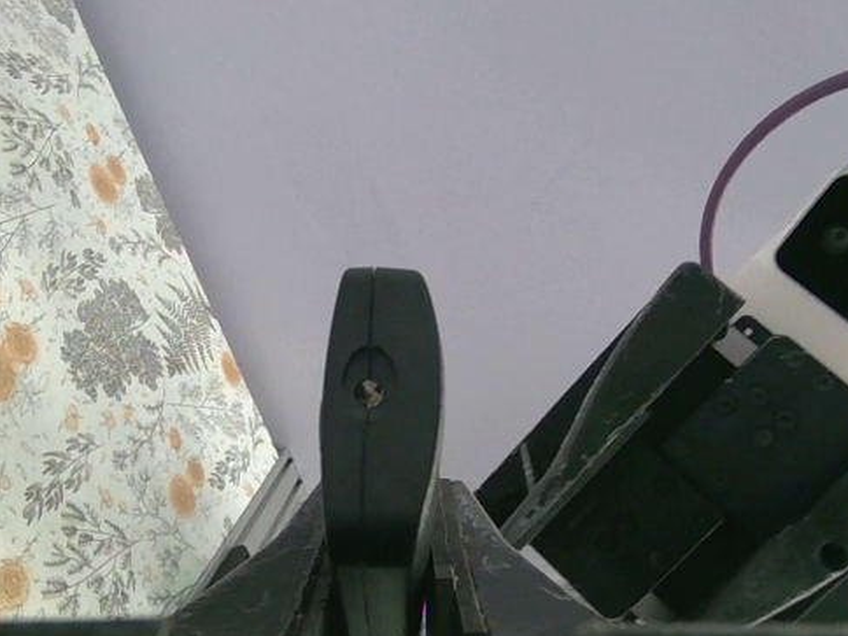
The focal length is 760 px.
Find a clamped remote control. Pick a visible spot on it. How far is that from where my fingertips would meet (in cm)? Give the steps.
Where the fingertips would meet: at (397, 494), depth ≈ 14.9 cm
Clamped remote control: at (381, 395), depth ≈ 8.5 cm
Ahead = object depth - fingertip depth = 8.5 - 14.9 = -6.4 cm
Right of the fingertips ≈ -0.1 cm
Down from the fingertips ≈ -1.9 cm
Total distance = √(ahead² + right² + down²) = √((-6.4)² + (-0.1)² + (-1.9)²) = 6.7 cm
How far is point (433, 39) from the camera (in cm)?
76.5
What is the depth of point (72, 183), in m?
0.66
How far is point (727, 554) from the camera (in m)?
0.22
